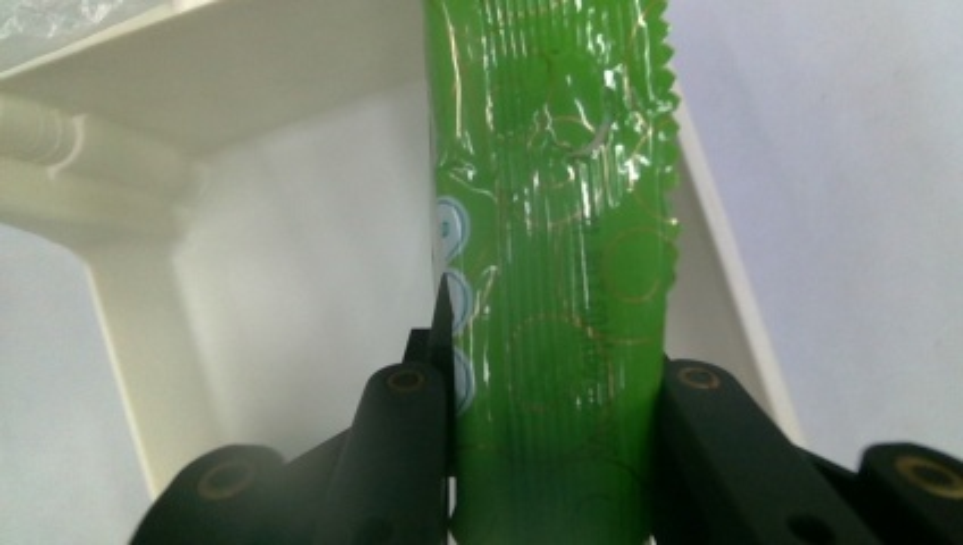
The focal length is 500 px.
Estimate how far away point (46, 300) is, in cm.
21.4
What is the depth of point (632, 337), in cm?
7.2
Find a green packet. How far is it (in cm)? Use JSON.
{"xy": [557, 153], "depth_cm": 7.1}
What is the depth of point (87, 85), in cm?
14.6
